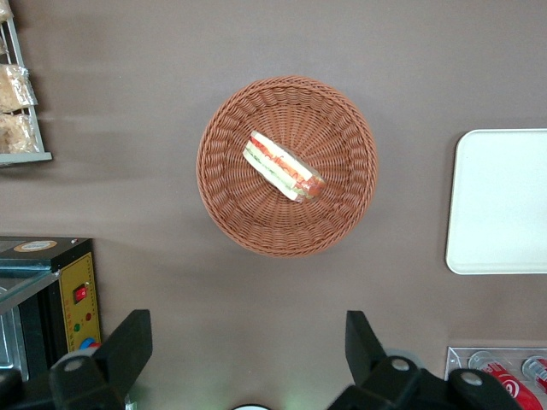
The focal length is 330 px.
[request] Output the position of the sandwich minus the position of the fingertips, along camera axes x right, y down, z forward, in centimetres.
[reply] (2.2, -11.6, 32.6)
